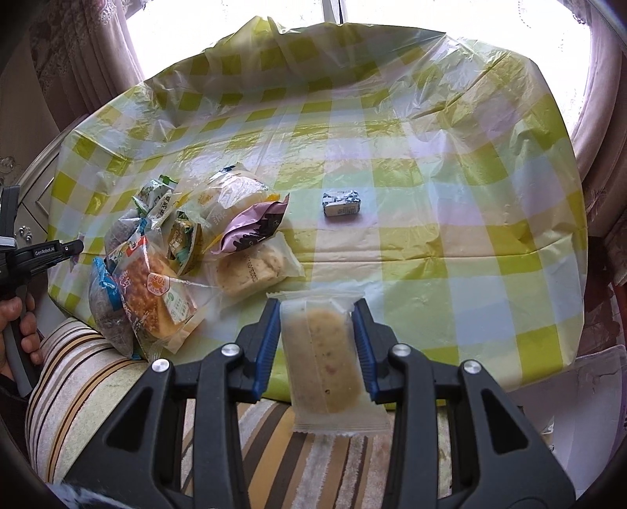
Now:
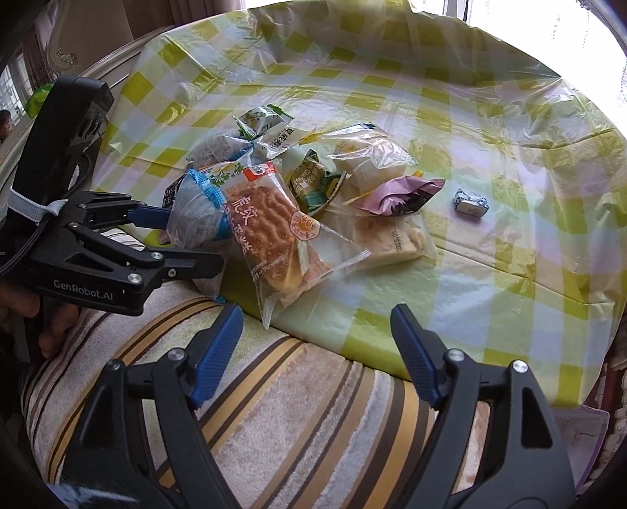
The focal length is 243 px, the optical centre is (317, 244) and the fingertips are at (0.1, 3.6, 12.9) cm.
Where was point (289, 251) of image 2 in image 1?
[156, 306]
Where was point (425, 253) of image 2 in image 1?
[285, 273]
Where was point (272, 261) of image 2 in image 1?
[142, 317]
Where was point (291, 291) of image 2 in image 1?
[170, 338]
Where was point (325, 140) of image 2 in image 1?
[192, 198]
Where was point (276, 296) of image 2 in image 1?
[159, 345]
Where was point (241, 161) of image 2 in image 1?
[131, 239]
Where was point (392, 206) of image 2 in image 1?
[235, 241]
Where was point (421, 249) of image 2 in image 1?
[278, 272]
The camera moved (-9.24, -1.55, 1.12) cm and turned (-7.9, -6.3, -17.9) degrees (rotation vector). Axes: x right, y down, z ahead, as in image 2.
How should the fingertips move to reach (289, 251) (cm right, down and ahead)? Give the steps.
Same point in image 1: (156, 306)
Lens distortion: too large to triangulate
Depth by eye: about 15.4 cm
Right of the camera = (x - centre x) * depth / focal length = (289 - 317) * 15.4 / 243 = -1.8 cm
Down from the camera = (y - centre y) * depth / focal length = (251 - 244) * 15.4 / 243 = 0.4 cm
From the fingertips = (right, down, depth) - fingertips = (-1.8, 0.4, 15.4) - (0.1, 3.6, 12.9) = (-1.9, -3.2, 2.5) cm
If I closed now, would that point be between the fingertips? no
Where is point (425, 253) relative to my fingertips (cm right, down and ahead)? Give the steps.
Same point in image 1: (285, 273)
Lens distortion: too large to triangulate
Depth by eye: about 17.9 cm
Right of the camera: about 8.6 cm
Down from the camera: about 0.7 cm
From the fingertips = (right, down, depth) - fingertips = (8.6, 0.7, 17.9) - (0.1, 3.6, 12.9) = (8.5, -2.9, 5.0) cm
If I closed now, would that point be between the fingertips? no
